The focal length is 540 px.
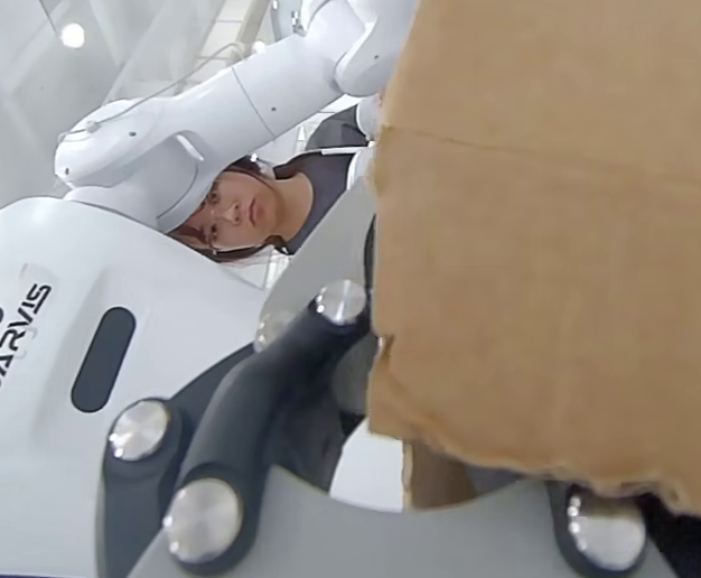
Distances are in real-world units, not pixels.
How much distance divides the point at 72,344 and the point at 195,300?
0.292 ft

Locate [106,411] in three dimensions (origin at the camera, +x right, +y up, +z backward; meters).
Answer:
(-0.154, -0.074, -0.382)

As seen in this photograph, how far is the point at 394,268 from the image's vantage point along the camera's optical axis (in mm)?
66

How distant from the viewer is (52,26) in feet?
15.35

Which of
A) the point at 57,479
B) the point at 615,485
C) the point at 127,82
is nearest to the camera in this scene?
the point at 615,485

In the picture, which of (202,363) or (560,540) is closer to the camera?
(560,540)

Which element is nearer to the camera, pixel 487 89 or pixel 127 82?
pixel 487 89

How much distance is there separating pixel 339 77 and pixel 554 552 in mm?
538

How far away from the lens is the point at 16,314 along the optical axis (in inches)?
14.62

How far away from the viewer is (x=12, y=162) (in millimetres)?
4707

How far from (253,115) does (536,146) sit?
534 mm

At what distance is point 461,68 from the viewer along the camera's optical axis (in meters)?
0.07

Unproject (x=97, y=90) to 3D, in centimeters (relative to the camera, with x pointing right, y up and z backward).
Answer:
(-252.2, 193.3, -523.5)

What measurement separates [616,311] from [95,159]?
0.56 metres

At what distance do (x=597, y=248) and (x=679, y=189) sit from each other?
15 mm

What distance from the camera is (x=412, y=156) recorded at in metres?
0.07

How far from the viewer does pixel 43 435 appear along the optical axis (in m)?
0.36

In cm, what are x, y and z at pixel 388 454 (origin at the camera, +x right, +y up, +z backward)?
(2.8, -12.3, -44.6)

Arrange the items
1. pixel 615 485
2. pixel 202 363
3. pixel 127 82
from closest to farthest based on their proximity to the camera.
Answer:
pixel 615 485
pixel 202 363
pixel 127 82

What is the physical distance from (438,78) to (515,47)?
1.4cm

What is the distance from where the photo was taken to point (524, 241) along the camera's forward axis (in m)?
0.06

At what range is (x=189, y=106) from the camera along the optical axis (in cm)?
55.2

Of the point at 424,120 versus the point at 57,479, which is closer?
the point at 424,120
